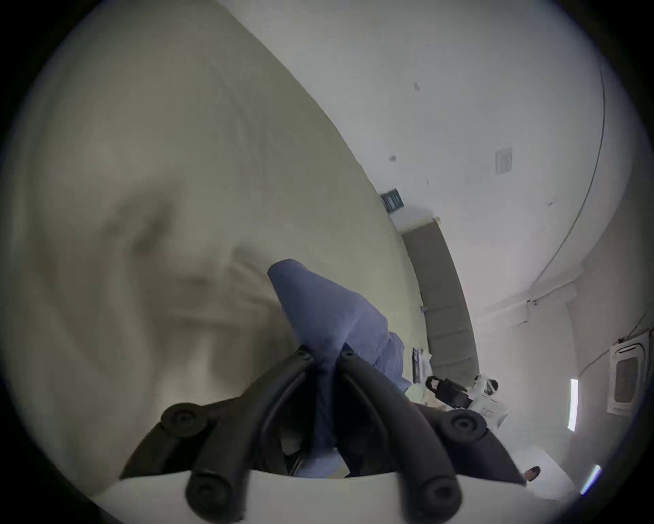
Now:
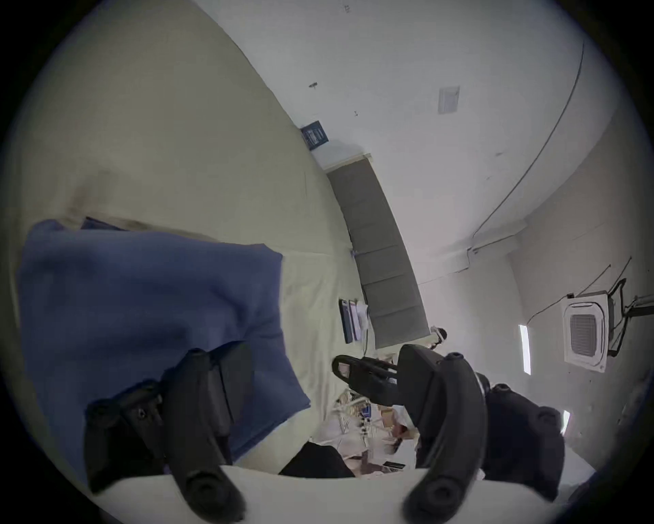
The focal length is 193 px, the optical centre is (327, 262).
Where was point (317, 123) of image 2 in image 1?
[395, 190]
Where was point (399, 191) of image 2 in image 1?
[463, 248]
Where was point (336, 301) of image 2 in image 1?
[410, 349]
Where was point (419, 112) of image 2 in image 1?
[479, 176]
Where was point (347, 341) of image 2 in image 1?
[414, 382]
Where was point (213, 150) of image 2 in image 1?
[356, 248]
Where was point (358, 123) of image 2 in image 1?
[429, 191]
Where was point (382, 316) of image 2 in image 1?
[441, 366]
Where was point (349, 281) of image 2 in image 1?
[419, 335]
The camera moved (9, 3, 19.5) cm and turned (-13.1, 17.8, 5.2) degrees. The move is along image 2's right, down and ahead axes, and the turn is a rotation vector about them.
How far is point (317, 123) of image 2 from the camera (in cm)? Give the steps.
Same point in image 1: (395, 190)
Lens distortion: too large to triangulate
Depth ≈ 90.6 cm
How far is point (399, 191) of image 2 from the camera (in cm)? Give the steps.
Same point in image 1: (463, 248)
Lens distortion: too large to triangulate
Depth ≈ 172.2 cm
